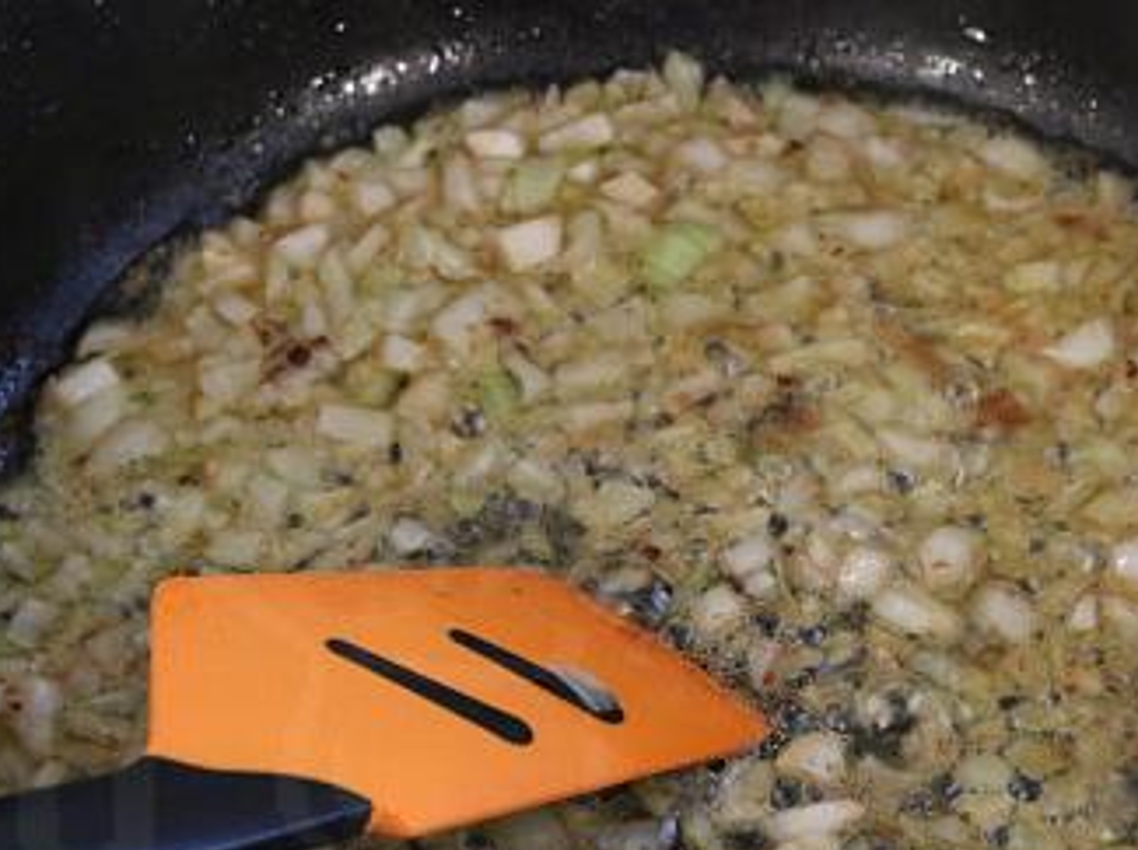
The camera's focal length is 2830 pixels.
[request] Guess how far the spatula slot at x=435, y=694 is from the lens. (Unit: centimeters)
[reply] The spatula slot at x=435, y=694 sits about 40.5 centimeters away.
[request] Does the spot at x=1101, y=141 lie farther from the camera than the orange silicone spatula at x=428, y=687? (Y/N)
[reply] Y.
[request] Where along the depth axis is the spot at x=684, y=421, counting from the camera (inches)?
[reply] 18.5 inches, roughly.
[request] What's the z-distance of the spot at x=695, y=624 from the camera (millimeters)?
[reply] It's 449 millimeters away.
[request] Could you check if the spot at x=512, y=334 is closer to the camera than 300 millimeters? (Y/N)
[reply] N.
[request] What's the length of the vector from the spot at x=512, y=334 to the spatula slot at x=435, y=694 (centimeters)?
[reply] I get 9.9 centimeters.
